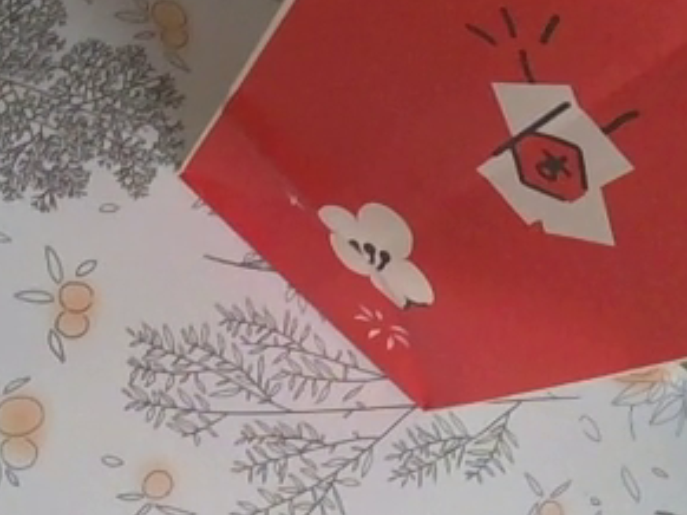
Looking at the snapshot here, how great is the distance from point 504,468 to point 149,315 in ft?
0.417

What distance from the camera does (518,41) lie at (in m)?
0.159

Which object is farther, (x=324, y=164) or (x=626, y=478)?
(x=626, y=478)

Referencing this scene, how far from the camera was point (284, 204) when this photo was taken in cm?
25.4

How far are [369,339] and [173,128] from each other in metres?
0.090

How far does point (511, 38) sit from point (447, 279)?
3.11 inches

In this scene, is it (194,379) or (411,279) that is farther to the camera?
(194,379)

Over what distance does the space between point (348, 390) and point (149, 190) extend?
88 mm

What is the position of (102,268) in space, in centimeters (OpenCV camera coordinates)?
(-7.1, 0.3, 27.1)

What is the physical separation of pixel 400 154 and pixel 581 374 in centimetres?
6.8

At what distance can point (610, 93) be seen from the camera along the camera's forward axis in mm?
155

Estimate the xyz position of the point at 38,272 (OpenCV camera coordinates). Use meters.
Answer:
(-0.088, 0.004, 0.264)

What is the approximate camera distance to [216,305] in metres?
0.281

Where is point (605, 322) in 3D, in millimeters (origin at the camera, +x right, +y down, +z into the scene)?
(56, 14, 196)

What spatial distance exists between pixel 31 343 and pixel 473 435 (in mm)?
142

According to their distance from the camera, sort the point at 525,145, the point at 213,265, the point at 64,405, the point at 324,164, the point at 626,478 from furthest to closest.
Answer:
the point at 626,478 → the point at 213,265 → the point at 64,405 → the point at 324,164 → the point at 525,145

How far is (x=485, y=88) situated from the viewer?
0.566ft

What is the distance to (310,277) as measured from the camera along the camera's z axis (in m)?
0.277

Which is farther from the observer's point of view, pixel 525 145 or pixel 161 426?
pixel 161 426

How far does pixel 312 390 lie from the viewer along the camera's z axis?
0.938 ft

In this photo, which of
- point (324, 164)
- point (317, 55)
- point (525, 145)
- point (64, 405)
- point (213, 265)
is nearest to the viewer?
point (525, 145)

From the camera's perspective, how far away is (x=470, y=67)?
17.1 cm

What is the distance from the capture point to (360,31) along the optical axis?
183 mm
